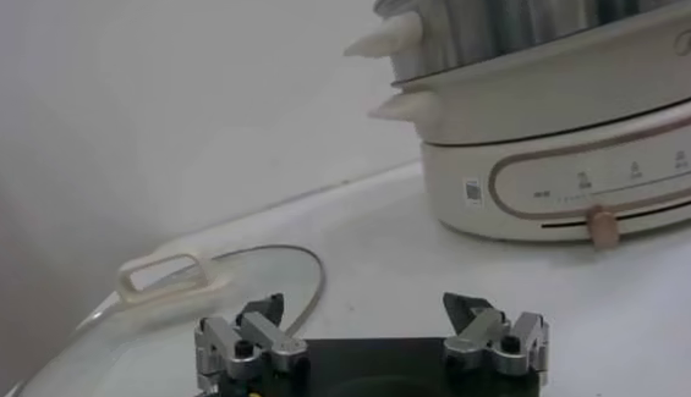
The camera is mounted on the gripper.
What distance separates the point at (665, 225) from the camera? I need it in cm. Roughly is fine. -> 29 cm
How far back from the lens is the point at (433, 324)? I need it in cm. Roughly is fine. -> 27 cm
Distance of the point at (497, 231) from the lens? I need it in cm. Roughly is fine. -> 32 cm
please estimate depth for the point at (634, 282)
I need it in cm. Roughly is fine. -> 24 cm
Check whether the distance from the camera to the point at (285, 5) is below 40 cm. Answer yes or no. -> no
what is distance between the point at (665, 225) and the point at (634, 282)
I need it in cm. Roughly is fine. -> 8 cm
